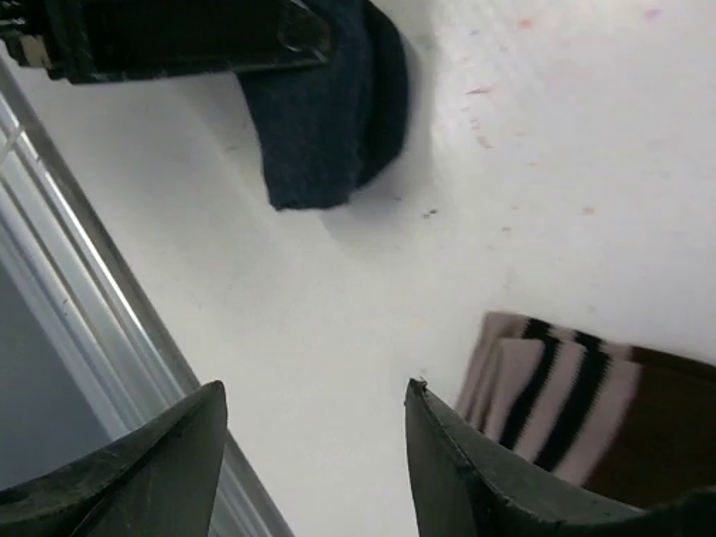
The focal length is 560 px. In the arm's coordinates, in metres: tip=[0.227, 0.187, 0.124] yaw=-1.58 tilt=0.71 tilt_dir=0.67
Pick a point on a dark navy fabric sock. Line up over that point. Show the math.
Dark navy fabric sock: at (329, 123)
Spot straight below the gripper: (453, 288)
Error right in the image ≈ -0.037 m
Error up in the image ≈ 0.070 m
Image right, in the arm's axes = (cos(yaw), sin(yaw)) = (cos(-1.58), sin(-1.58)) = (-0.009, -1.000)
Image up, in the arm's axes = (-sin(yaw), cos(yaw)) = (1.000, -0.009)
Move = error right * image right + error up * image up = -0.037 * (-0.009, -1.000) + 0.070 * (1.000, -0.009) = (0.070, 0.036) m
Target = tip + move = (0.227, 0.187) + (0.070, 0.036) = (0.297, 0.223) m
Distance to move = sqrt(0.070^2 + 0.036^2) = 0.079 m
Lined up already (within 0.02 m)? 0.079 >= 0.02, so no
